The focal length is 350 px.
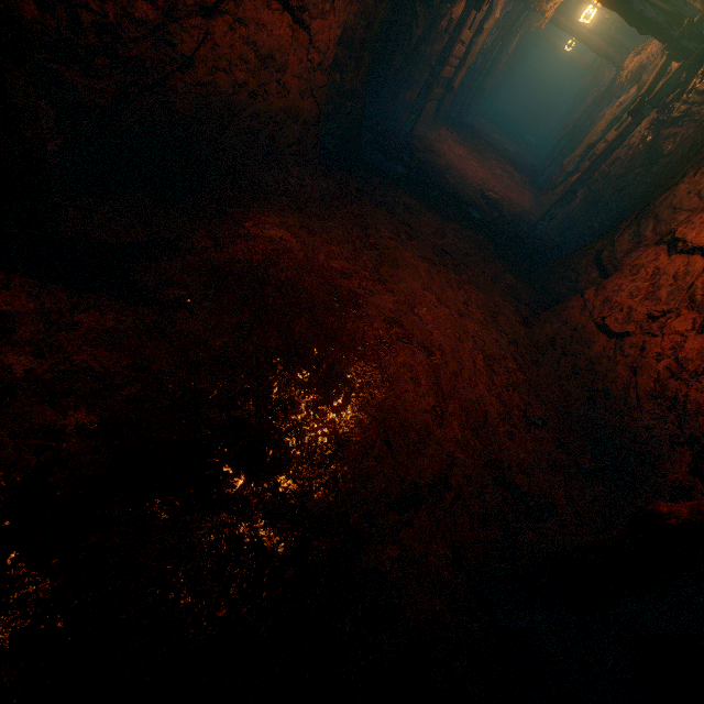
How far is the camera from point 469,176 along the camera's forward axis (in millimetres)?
9484

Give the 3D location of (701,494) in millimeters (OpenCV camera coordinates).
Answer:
(2531, 1032, 2551)

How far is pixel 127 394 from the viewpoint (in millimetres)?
2236

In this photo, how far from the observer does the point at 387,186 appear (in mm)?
6137

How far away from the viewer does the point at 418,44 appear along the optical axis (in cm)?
767

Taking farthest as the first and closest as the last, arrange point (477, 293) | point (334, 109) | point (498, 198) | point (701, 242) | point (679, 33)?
point (498, 198)
point (679, 33)
point (334, 109)
point (477, 293)
point (701, 242)

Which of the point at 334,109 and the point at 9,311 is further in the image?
the point at 334,109

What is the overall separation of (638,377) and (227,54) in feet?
17.8

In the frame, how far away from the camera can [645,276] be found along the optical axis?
4.22 metres

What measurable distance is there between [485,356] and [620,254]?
3.00 metres

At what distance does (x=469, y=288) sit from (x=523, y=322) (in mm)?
930

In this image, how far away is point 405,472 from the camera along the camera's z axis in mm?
2771

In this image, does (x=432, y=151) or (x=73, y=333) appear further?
(x=432, y=151)

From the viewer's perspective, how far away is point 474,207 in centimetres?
814

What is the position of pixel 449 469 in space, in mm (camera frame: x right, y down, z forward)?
(799, 961, 2889)

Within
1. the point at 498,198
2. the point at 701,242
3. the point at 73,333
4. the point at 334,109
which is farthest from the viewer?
the point at 498,198

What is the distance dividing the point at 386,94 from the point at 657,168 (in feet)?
20.3

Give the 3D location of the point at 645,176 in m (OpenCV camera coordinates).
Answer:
(5.60, -3.35, 6.72)

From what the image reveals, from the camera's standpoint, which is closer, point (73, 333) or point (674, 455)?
point (73, 333)

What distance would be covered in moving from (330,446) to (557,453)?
8.31ft

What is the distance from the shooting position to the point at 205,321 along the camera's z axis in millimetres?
2818

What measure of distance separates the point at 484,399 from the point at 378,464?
1.48 m

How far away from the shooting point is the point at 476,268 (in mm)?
5914
